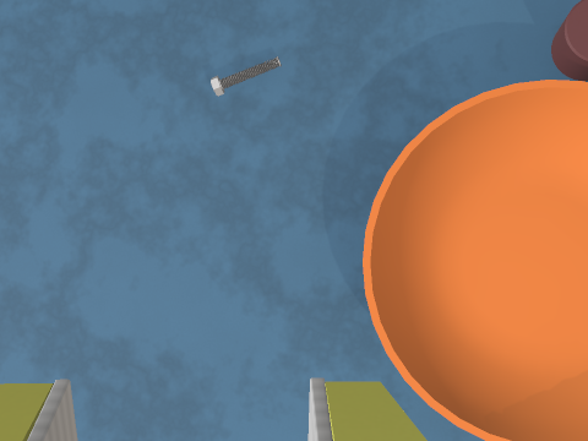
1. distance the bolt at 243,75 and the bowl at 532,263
Straight line: 5.8 inches.
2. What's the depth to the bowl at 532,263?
The camera is 11.1 inches from the bowl at 532,263.
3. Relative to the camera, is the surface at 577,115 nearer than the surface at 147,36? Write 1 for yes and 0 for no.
1
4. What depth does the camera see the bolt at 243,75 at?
I'd say 12.0 inches.
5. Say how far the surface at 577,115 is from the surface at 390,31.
Roughly 3.4 inches in a straight line.
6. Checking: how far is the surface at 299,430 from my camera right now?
Roughly 11.6 inches.
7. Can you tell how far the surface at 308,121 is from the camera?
About 12.0 inches from the camera.
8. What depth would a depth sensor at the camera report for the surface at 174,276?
Roughly 12.1 inches.
